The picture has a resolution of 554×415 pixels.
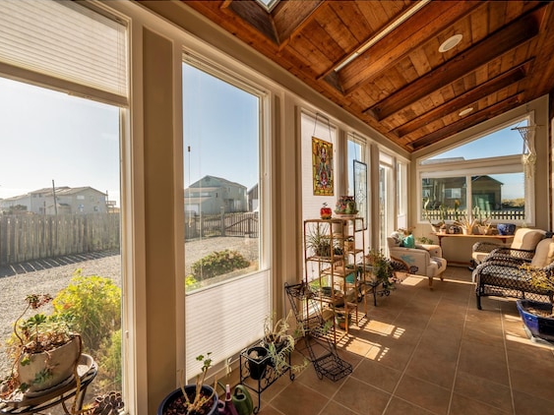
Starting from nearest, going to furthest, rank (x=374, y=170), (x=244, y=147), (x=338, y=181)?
(x=244, y=147)
(x=338, y=181)
(x=374, y=170)

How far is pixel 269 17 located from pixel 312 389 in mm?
2962

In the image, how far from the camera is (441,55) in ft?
10.0

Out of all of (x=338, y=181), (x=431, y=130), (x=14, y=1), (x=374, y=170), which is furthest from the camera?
(x=431, y=130)

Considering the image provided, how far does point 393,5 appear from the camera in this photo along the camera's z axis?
201 cm

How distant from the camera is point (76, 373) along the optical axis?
1016 mm

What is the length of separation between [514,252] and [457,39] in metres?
3.56

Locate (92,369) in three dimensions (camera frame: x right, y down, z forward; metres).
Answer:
(-0.85, 0.75, 1.12)

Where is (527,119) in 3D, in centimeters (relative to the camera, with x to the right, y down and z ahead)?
(488, -172, 522)

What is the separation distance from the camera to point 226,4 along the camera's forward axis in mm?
1657

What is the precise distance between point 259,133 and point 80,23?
140 cm

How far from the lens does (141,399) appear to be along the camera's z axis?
1.39m

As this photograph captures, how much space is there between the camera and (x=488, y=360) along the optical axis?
7.67ft

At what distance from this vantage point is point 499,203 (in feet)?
18.4

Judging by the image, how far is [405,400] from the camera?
1.84 meters

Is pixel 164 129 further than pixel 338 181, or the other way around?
pixel 338 181

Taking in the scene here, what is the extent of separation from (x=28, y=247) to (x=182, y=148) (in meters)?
0.94

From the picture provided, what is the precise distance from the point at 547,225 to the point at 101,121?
7.12 metres

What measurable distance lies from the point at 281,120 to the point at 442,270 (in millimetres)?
3852

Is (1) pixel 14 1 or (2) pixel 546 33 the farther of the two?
(2) pixel 546 33

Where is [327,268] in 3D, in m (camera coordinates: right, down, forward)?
(0.56, 0.70, 2.90)

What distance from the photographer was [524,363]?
2293 mm
